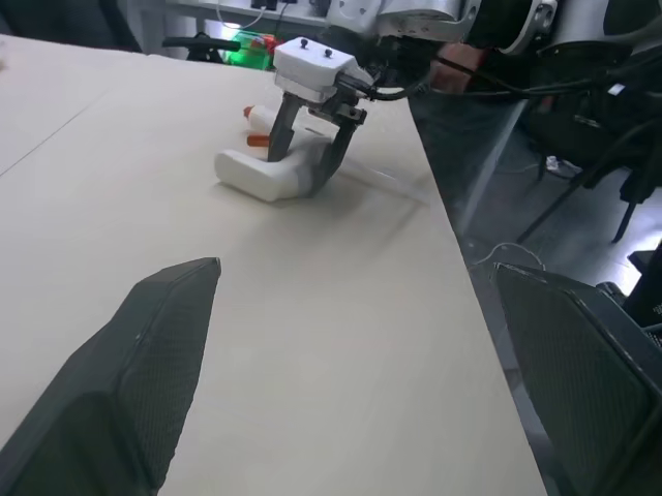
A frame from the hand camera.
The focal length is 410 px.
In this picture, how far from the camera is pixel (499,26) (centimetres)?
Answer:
Pixel (499,26) sits about 34 cm away.
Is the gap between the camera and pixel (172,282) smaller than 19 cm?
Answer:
Yes
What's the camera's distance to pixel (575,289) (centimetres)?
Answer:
Somewhere near 8 cm.
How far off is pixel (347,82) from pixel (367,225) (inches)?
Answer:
They're about 5 in apart.
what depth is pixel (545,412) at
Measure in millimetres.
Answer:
Its depth is about 77 mm.
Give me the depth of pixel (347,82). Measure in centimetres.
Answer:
The camera is 31 cm from pixel (347,82).
